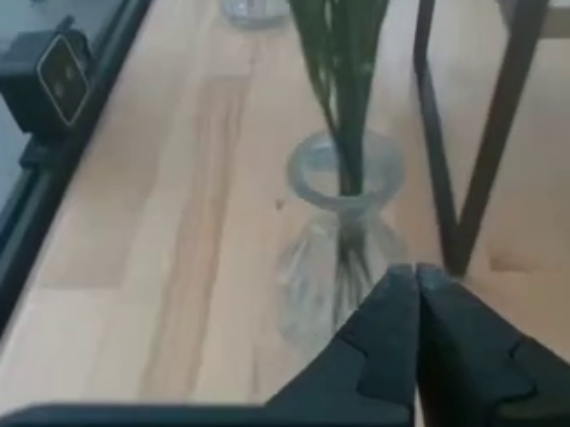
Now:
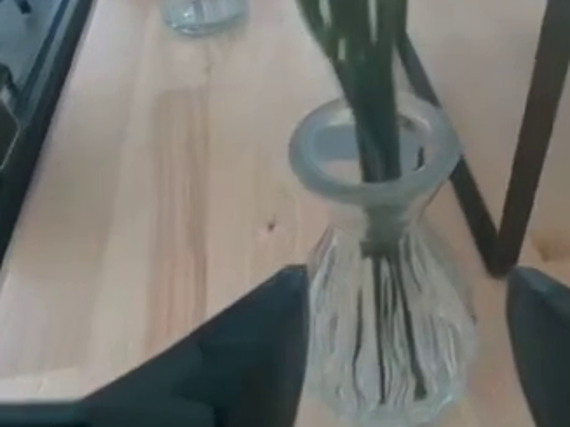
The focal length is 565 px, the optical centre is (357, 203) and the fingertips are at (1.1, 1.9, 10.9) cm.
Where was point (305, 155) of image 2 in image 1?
[297, 172]
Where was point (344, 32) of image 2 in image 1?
[335, 86]
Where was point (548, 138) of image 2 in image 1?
[494, 174]
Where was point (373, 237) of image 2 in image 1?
[345, 230]
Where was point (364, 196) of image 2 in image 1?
[334, 204]
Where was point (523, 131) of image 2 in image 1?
[477, 165]
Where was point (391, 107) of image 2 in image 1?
[359, 146]
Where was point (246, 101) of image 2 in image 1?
[279, 95]
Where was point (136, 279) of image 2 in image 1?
[167, 230]
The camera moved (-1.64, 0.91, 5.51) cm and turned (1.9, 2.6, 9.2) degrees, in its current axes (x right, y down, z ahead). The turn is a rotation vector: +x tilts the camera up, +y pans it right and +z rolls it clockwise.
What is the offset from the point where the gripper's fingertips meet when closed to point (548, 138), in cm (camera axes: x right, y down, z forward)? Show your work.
Match in image 1: (494, 174)
Lens distortion: small
Without the rotation = (494, 174) rotated by (-1.9, -2.6, -9.2) degrees = (462, 174)
Shift in x = 462 - 548 = -86 px
Pixels from centre = 462 - 357 = 105 px
Depth = (focal length * move right - pixels from centre * move ahead) / shift = (565 * (-1.64) - 105 * 5.51) / (-86) = (-926.6 - 578.55) / (-86) = -1505.15 / (-86) = 17.5 cm
Right of the camera = (x - centre x) * depth / focal length = (548 - 357) * 17.5 / 565 = 5.9 cm
Down from the camera = (y - centre y) * depth / focal length = (138 - 203) * 17.5 / 565 = -2.0 cm
From the fingertips = (right, down, depth) - fingertips = (5.9, -2.0, 17.5) - (1.1, 1.9, 10.9) = (4.8, -3.9, 6.6) cm
If I closed now, would that point be between the fingertips? no
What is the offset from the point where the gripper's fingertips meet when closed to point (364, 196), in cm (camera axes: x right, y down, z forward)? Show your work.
Match in image 1: (334, 204)
Lens distortion: small
Without the rotation = (334, 204) rotated by (-1.9, -2.6, -9.2) degrees = (310, 228)
Shift in x = 310 - 364 = -54 px
Pixels from centre = 310 - 357 = -47 px
Depth = (focal length * move right - pixels from centre * move ahead) / shift = (565 * (-1.64) - (-47) * 5.51) / (-54) = (-926.6 - (-258.97)) / (-54) = -667.63 / (-54) = 12.4 cm
Right of the camera = (x - centre x) * depth / focal length = (364 - 357) * 12.4 / 565 = 0.2 cm
Down from the camera = (y - centre y) * depth / focal length = (196 - 203) * 12.4 / 565 = -0.2 cm
From the fingertips = (right, down, depth) - fingertips = (0.2, -0.2, 12.4) - (1.1, 1.9, 10.9) = (-0.9, -2.1, 1.5) cm
If I closed now, would that point be between the fingertips? no
